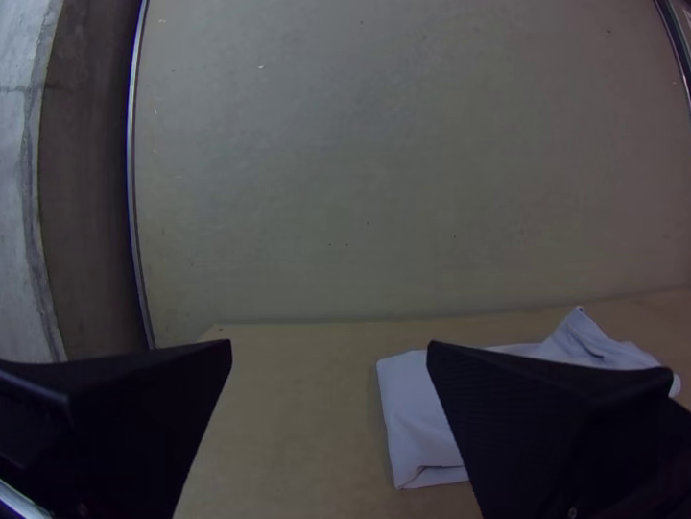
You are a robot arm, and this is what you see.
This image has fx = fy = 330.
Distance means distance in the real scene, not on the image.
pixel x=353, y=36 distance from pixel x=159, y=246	0.539 metres
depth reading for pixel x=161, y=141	0.531 metres
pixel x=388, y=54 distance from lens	0.507 metres
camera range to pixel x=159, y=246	0.573 metres
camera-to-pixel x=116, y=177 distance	0.520 metres
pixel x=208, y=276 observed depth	0.586 metres
